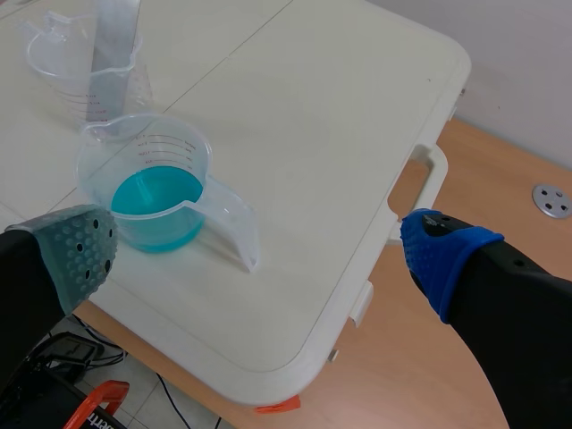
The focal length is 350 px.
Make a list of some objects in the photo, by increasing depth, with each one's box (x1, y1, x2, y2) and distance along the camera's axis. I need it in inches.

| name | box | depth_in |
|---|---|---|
| clear plastic measuring cup | [77, 114, 259, 271] | 12.2 |
| clear plastic measuring cup | [23, 12, 152, 125] | 12.9 |

